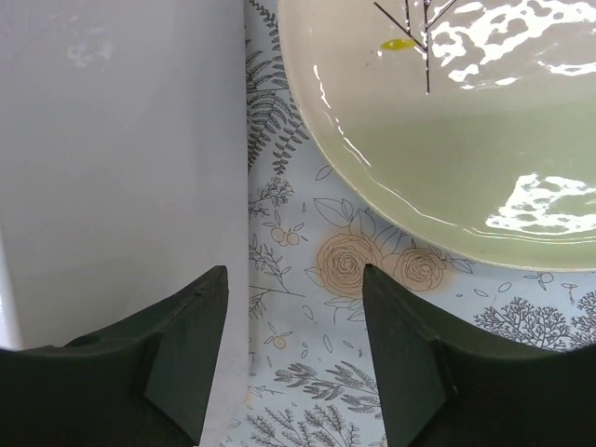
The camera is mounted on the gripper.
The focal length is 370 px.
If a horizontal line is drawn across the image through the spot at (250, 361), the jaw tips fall above it.
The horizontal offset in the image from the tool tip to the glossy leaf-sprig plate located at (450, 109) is 6.3cm right.
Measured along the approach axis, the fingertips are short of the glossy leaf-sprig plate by 5.0cm.
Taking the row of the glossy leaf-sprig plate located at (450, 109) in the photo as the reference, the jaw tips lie below it.
